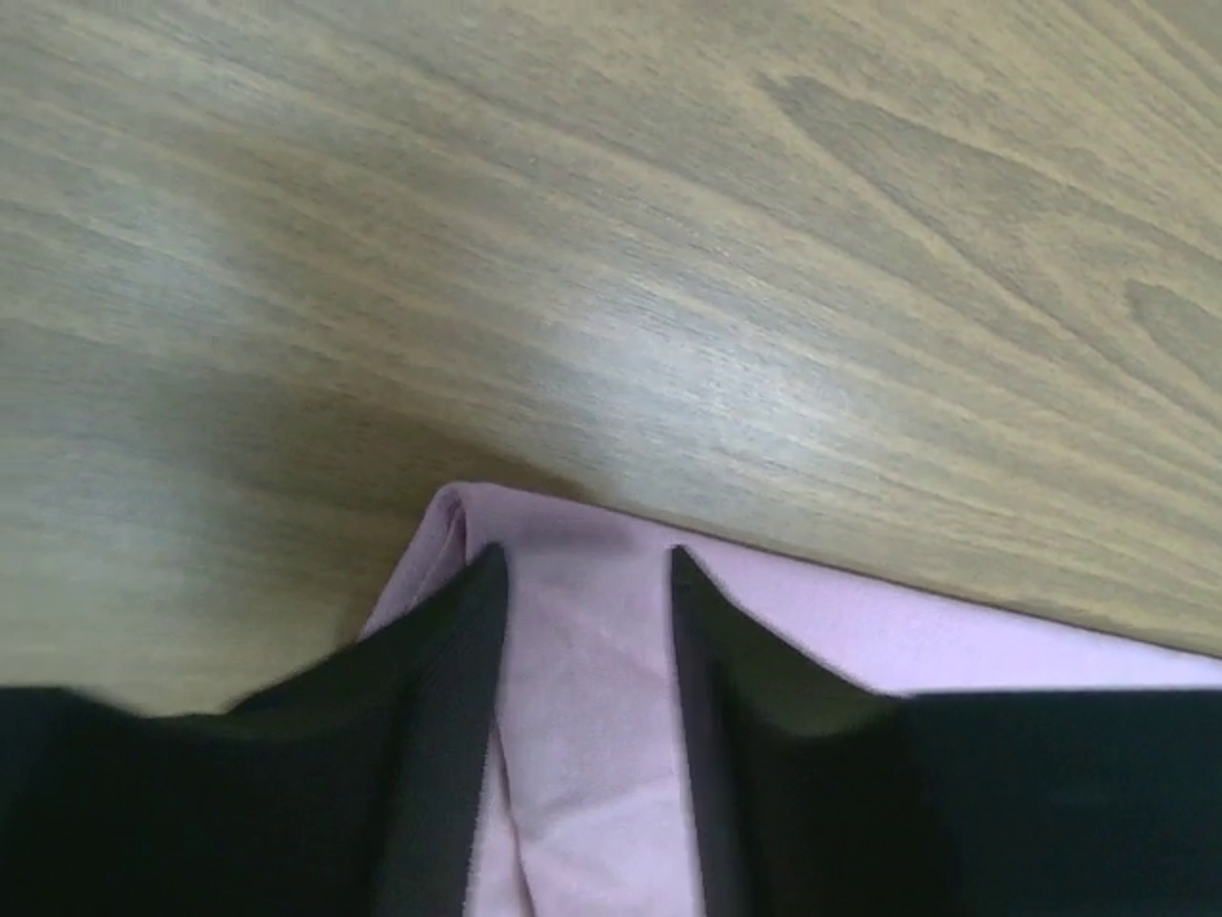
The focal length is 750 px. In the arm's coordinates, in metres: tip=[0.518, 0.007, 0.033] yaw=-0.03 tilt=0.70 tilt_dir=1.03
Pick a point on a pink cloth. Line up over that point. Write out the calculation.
Pink cloth: pixel (583, 816)
Where the gripper would land: (561, 538)
Gap right in the picture ≈ 0.004 m
Gap up in the picture ≈ -0.076 m
Picture right, in the arm's axes = (cos(yaw), sin(yaw)) = (cos(-0.03), sin(-0.03)) = (1.000, -0.030)
Picture up, in the arm's axes = (-sin(yaw), cos(yaw)) = (0.030, 1.000)
Move = gap right * picture right + gap up * picture up = 0.004 * (1.000, -0.030) + (-0.076) * (0.030, 1.000) = (0.002, -0.076) m
Goal = tip + move = (0.518, 0.007) + (0.002, -0.076) = (0.520, -0.069) m
Length of the move = sqrt(0.002^2 + (-0.076)^2) = 0.076 m
Lined up already (within 0.02 m)? 0.076 >= 0.02, so no
